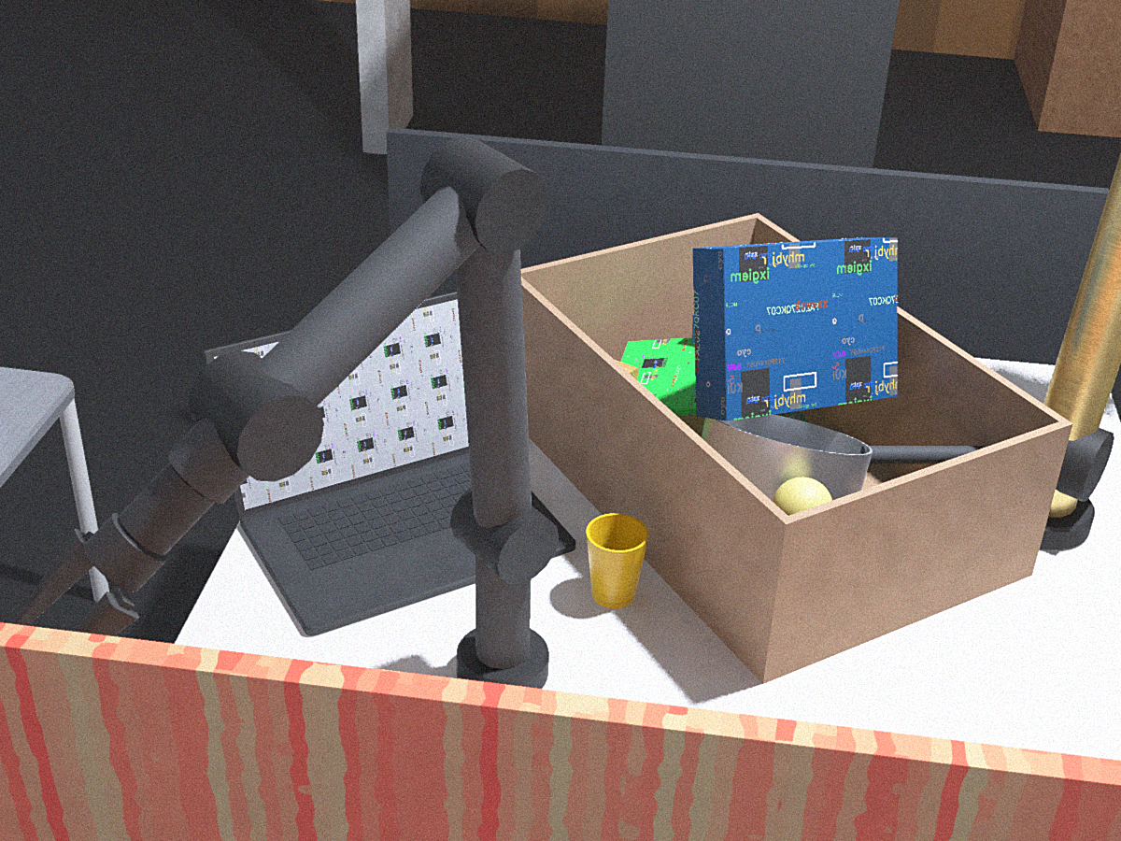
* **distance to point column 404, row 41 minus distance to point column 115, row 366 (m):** 1.06
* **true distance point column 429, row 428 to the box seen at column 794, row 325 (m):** 0.49
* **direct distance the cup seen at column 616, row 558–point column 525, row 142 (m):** 0.96
